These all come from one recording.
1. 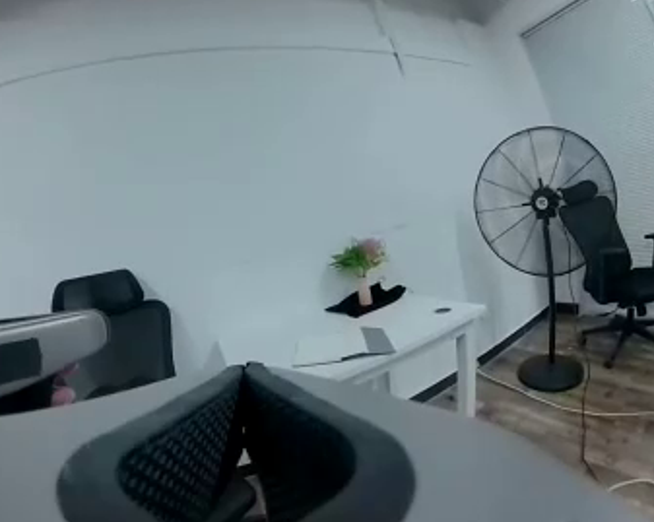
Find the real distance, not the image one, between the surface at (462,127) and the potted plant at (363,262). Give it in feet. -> about 4.3 ft
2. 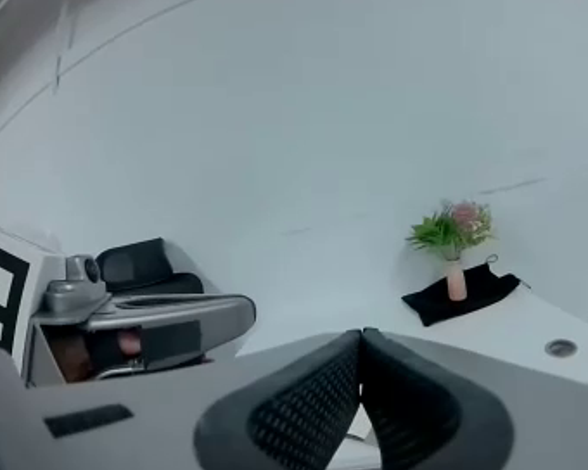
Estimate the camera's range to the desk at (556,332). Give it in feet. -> about 1.2 ft
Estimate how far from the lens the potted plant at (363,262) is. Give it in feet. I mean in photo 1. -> about 4.5 ft
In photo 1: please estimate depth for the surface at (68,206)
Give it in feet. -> about 2.8 ft
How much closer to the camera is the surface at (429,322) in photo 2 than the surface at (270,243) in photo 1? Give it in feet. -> 2.2 ft
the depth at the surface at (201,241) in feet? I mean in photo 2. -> about 3.2 ft
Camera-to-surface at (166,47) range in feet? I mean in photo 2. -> about 3.0 ft
